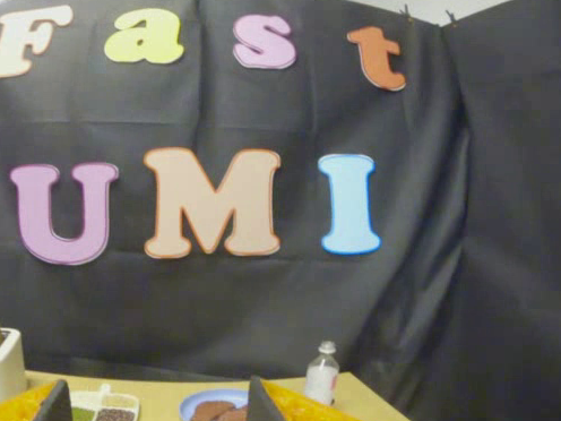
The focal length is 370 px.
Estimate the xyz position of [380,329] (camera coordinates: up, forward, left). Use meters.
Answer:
(-0.387, 1.029, -0.318)

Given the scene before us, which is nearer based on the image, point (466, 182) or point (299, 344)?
point (299, 344)

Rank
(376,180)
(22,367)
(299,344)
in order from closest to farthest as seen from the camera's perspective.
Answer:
(22,367)
(299,344)
(376,180)

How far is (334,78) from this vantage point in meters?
1.106

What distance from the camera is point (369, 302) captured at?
3.299 feet

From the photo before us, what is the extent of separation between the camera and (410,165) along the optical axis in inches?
43.89

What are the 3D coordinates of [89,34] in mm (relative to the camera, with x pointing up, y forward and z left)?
(651, 920, 532)

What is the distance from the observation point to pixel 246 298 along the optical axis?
37.94 inches

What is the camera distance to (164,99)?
96.1 cm

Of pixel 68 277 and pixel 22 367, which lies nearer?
pixel 22 367

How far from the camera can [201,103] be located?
3.248 ft

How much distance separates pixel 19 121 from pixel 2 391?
0.830m

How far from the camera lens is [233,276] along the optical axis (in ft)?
3.149

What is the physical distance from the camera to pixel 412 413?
103.8cm

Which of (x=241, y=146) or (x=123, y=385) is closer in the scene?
(x=123, y=385)

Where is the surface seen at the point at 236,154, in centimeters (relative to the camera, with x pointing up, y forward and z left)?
(17.4, 99.2, 11.2)

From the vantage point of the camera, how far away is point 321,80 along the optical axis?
1093 mm

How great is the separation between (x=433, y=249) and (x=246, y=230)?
58.6cm

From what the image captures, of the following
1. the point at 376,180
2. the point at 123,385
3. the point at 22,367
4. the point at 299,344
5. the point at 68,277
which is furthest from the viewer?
the point at 376,180

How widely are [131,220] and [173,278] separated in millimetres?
210

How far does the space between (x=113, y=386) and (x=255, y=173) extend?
0.713 metres

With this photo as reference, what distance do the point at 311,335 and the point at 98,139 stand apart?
2.787 feet

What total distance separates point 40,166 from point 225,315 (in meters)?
0.693
